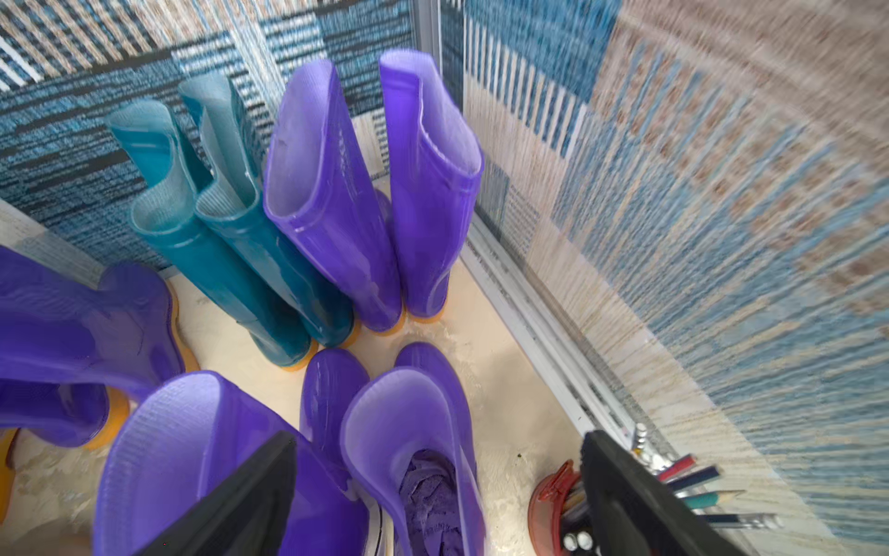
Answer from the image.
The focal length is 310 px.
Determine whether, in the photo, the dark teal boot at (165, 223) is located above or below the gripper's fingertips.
In the photo, the dark teal boot at (165, 223) is above the gripper's fingertips.
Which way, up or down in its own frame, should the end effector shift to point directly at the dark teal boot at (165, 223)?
The gripper should go up.
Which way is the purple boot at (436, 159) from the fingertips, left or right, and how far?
Estimate: 0.004 m left.
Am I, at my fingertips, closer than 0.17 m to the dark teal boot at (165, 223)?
No
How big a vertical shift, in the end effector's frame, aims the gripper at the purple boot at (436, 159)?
0.058 m up in the wrist view.
